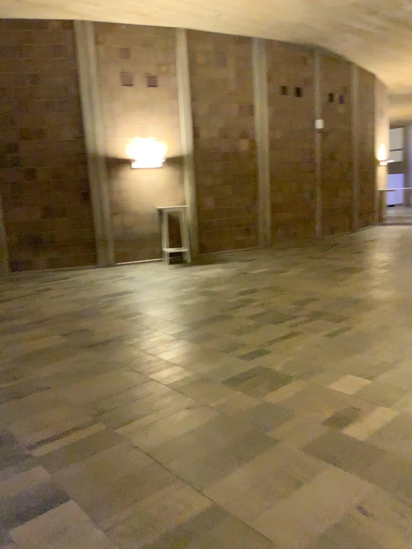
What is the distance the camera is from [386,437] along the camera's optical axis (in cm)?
248

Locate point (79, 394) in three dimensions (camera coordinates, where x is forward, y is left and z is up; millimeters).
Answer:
(3230, 889, -892)

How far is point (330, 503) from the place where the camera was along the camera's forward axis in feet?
6.49

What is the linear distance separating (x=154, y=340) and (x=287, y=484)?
93.8 inches

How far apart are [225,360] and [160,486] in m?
1.65

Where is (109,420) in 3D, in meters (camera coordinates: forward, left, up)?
(2.84, 0.59, -0.94)

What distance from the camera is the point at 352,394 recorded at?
3006 mm

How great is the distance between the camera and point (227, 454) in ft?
7.87

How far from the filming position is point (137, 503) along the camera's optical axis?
206cm

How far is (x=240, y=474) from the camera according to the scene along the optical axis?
223 cm

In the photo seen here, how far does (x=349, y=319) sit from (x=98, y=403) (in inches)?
108

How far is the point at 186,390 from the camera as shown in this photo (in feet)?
10.5

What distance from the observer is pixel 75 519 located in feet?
6.52

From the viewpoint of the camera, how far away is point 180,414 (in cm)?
288

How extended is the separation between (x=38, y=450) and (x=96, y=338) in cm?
199

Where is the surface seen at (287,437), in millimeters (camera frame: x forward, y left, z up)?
(2535, -458, -939)
